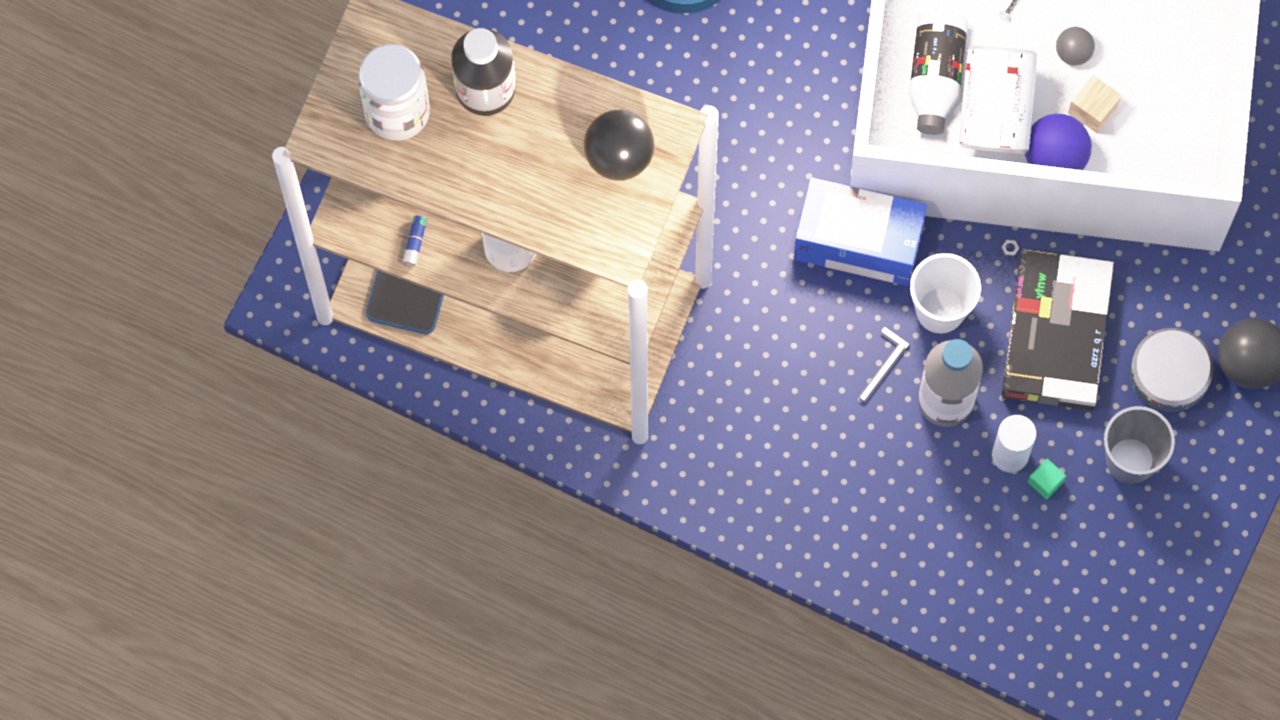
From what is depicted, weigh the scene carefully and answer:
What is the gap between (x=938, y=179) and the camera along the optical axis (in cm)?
429.6

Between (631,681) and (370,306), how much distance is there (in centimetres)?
92.7

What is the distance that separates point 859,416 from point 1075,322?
0.814 ft

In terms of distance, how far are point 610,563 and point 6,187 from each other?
0.925 meters

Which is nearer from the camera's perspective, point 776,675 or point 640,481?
point 640,481

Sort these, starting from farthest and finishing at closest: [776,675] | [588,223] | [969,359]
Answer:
[776,675], [969,359], [588,223]

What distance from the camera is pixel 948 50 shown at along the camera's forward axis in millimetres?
4408

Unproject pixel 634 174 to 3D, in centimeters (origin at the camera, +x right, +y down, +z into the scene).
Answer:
(-0.5, -17.2, 383.3)

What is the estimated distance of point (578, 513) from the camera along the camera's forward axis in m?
5.190

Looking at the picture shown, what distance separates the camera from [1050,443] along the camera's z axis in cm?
434.5

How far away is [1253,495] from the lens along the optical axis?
14.200 feet

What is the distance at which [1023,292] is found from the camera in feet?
14.294

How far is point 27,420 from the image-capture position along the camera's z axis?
522.7cm

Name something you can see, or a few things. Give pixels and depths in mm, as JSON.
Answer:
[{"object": "cup", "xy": [1137, 444], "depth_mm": 4340}, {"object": "battery", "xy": [414, 240], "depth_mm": 4113}]

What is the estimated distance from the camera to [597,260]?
384.9cm

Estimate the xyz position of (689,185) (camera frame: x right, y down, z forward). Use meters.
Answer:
(0.053, -0.187, 4.426)

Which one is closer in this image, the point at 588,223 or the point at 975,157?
the point at 588,223

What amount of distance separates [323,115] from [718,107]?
0.681m
